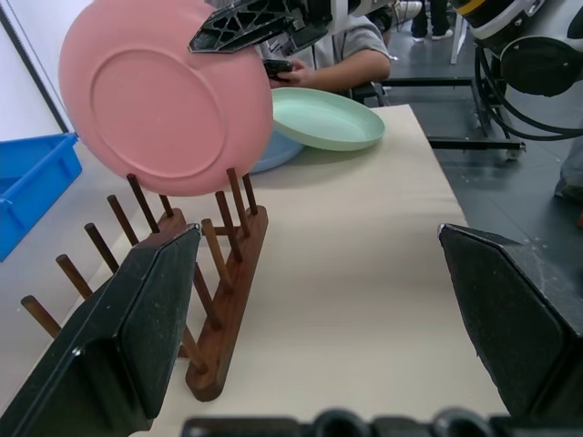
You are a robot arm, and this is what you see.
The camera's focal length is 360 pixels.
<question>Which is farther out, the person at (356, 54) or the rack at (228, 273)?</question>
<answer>the person</answer>
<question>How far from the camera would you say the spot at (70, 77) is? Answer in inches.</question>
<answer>11.8 in</answer>
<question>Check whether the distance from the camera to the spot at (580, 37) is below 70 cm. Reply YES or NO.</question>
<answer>YES</answer>
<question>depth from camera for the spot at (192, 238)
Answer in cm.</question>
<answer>9.9 cm</answer>
